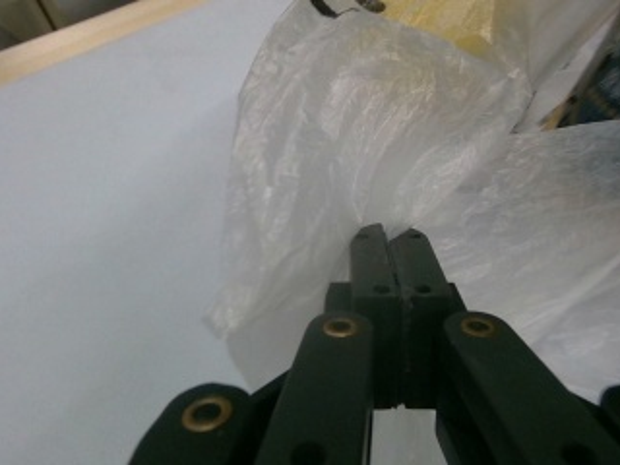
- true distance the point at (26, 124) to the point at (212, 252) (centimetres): 13
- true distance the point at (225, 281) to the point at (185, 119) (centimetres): 10
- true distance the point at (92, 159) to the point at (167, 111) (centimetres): 4
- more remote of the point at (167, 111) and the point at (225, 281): point at (167, 111)
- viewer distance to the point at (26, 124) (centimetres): 22
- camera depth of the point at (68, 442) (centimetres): 14
